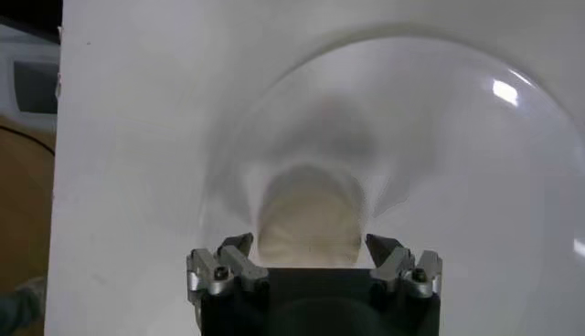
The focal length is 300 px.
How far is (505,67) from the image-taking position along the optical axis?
22.1cm

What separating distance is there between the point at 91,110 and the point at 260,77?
14.2cm

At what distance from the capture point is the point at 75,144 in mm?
246

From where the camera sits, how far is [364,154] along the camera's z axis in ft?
0.798

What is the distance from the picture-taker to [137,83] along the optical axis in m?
0.245

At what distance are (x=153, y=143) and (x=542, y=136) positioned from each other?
0.313 metres

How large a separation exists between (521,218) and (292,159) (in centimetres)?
19.6

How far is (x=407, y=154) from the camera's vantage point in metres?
0.244

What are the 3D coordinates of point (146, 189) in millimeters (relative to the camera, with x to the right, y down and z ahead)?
(-124, 17, 248)

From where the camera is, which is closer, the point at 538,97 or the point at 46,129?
the point at 538,97

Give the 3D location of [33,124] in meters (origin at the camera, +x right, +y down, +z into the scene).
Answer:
(-0.668, -0.114, 0.754)

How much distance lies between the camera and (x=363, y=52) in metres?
0.224

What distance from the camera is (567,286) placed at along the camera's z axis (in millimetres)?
245

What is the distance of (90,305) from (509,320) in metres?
0.354

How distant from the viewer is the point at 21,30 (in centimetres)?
65.4

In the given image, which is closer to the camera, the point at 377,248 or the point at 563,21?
the point at 377,248

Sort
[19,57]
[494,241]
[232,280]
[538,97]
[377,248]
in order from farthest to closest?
[19,57]
[494,241]
[538,97]
[377,248]
[232,280]
